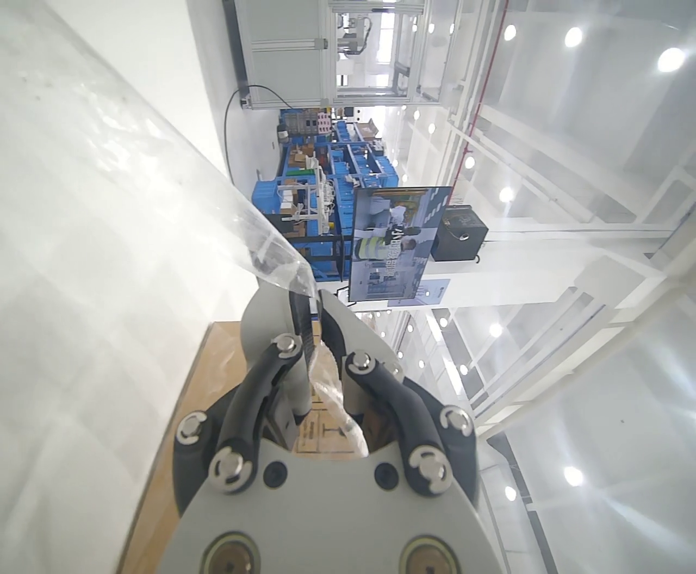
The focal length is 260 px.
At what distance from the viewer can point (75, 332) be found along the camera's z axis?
12.4 cm

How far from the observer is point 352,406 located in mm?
92

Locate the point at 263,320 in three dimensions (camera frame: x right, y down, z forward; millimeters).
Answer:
(-29, 12, 110)

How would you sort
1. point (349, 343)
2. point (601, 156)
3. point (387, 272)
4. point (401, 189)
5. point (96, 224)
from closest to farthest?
point (349, 343)
point (96, 224)
point (401, 189)
point (387, 272)
point (601, 156)

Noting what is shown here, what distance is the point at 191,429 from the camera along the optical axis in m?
0.070

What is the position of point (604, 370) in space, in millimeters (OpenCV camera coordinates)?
(4344, 1259, 3864)

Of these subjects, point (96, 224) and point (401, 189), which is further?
point (401, 189)

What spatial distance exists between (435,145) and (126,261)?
241.21 inches

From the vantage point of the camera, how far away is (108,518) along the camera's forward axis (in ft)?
0.444

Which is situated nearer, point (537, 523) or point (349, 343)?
point (349, 343)

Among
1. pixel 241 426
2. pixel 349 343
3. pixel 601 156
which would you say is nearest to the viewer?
pixel 241 426

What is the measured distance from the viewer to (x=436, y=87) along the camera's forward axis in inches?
111.60

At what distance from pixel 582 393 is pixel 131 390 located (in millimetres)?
6120

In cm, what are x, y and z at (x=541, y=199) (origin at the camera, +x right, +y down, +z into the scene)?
(332.4, -146.7, 399.4)

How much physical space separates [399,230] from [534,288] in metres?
2.762

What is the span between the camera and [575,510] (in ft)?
11.723

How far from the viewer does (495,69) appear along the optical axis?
4.092 metres

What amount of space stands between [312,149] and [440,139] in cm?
252.2

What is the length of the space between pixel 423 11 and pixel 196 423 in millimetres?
3769

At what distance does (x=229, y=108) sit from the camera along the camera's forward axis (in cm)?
217.7

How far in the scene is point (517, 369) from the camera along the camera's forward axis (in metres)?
4.603

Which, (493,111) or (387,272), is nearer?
(387,272)

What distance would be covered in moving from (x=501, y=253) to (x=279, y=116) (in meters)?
4.248
